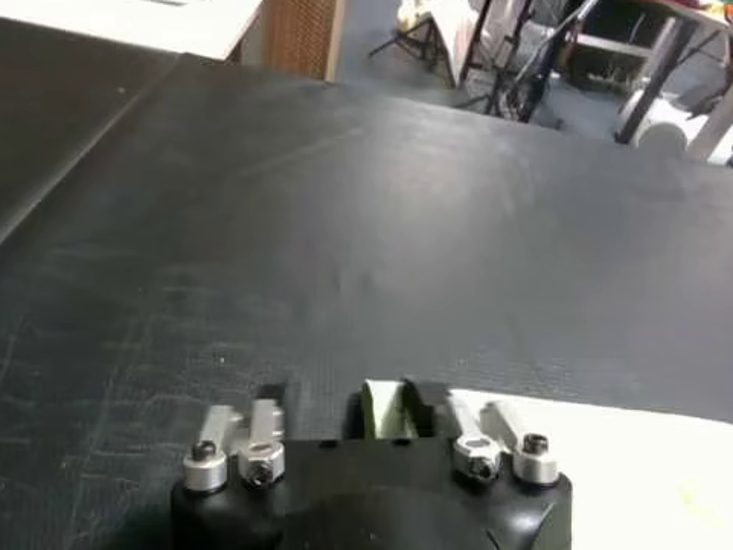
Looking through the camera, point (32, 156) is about 31.7 centimetres away.
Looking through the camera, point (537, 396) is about 26.3 centimetres away.
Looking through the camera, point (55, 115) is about 36.0 centimetres away.
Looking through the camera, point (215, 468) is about 14.8 centimetres away.
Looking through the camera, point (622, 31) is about 356.1 centimetres away.
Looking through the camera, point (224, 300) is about 26.0 centimetres away.
